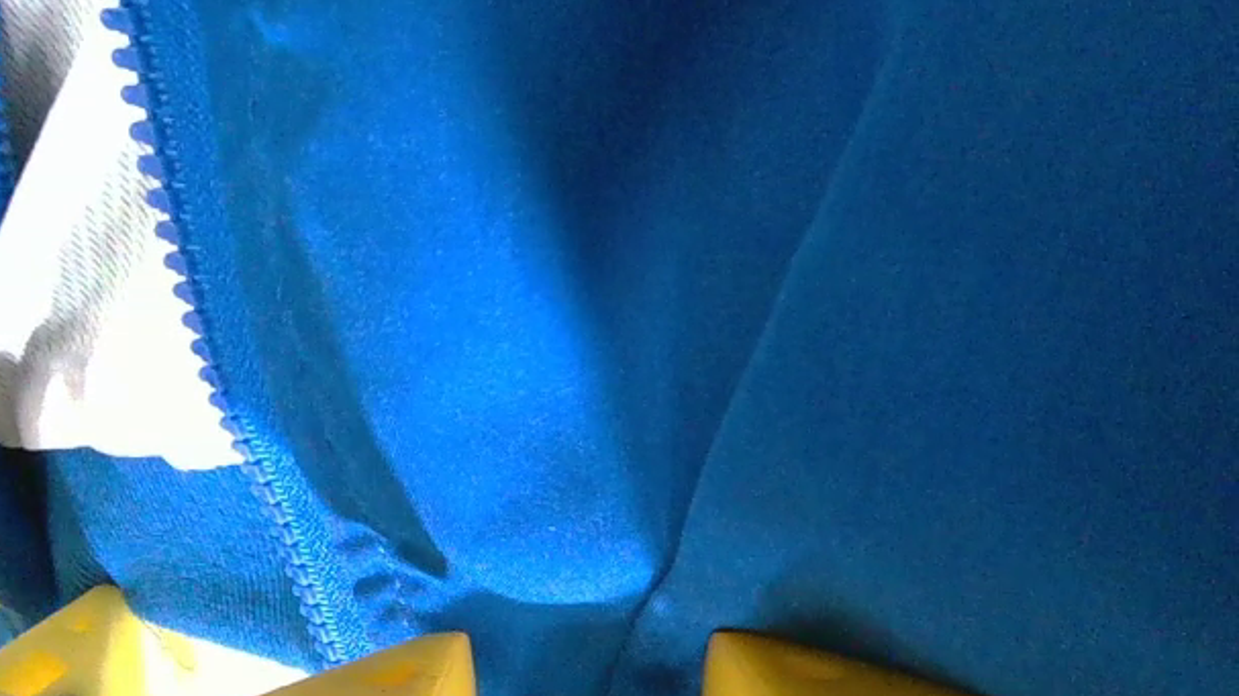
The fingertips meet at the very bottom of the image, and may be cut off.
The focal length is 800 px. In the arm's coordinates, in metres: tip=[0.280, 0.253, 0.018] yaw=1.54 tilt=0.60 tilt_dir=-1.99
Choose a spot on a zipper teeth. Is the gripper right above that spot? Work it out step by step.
Zipper teeth: at (133, 52)
Going straight down, the gripper lands at: (631, 641)
Gap right in the picture ≈ -0.066 m
Gap up in the picture ≈ 0.074 m
Picture right, in the arm's axes = (cos(yaw), sin(yaw)) = (cos(1.54), sin(1.54)) = (0.031, 1.000)
Picture up, in the arm's axes = (-sin(yaw), cos(yaw)) = (-1.000, 0.031)
Move = gap right · picture right + gap up · picture up = -0.066 · (0.031, 1.000) + 0.074 · (-1.000, 0.031) = (-0.076, -0.064) m
Goal = tip + move = (0.280, 0.253) + (-0.076, -0.064) = (0.204, 0.189) m
Distance to move = √((-0.076)² + (-0.064)²) = 0.099 m
Lined up (within 0.02 m)? 0.099 ≥ 0.02, so no
